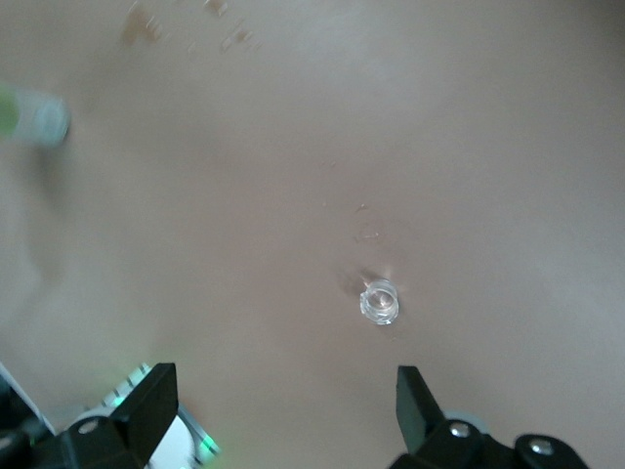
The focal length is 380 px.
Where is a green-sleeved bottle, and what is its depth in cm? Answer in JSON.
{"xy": [33, 116], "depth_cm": 56.5}
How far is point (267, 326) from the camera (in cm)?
59.3
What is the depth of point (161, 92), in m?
0.577
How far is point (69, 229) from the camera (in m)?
0.651
